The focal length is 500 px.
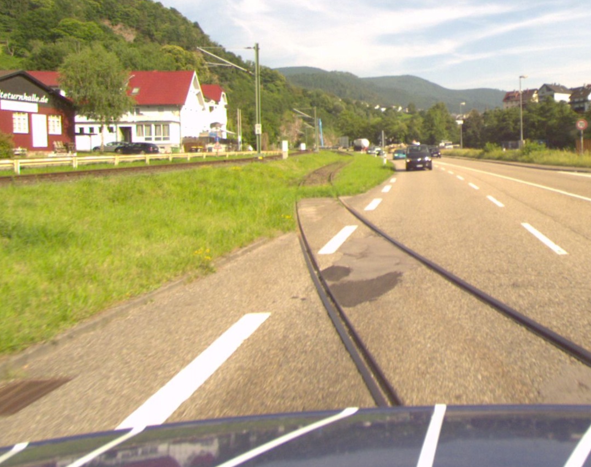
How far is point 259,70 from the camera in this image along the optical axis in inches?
1286

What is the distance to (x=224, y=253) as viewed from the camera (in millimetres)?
8717

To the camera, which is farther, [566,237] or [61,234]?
[61,234]

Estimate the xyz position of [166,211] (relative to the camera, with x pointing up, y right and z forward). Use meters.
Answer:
(0.58, -2.64, 12.59)

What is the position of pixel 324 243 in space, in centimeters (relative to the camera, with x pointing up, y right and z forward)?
(-17, 64, 976)

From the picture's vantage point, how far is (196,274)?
7.61 m

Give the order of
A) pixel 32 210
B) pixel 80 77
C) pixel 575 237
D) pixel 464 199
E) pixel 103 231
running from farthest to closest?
1. pixel 80 77
2. pixel 464 199
3. pixel 32 210
4. pixel 103 231
5. pixel 575 237

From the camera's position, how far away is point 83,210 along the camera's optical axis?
11.4 m

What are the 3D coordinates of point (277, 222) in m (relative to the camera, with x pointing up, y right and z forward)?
(0.27, -0.23, 11.61)

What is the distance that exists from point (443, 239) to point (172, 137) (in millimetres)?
65556

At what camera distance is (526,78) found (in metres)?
42.7

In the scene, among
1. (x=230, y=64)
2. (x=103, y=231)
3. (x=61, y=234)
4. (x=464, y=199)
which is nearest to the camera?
(x=61, y=234)

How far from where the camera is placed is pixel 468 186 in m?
20.2

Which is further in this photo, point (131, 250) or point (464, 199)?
point (464, 199)

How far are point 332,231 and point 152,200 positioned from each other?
5004 mm

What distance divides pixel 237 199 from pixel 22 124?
144ft

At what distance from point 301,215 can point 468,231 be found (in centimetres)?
617

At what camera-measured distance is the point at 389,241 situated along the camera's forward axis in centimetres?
942

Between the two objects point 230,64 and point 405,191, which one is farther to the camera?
point 230,64

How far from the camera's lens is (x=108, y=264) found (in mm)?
7851

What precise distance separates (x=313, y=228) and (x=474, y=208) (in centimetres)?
444

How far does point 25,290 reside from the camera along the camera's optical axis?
22.2 ft

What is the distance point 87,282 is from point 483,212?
8.49 m
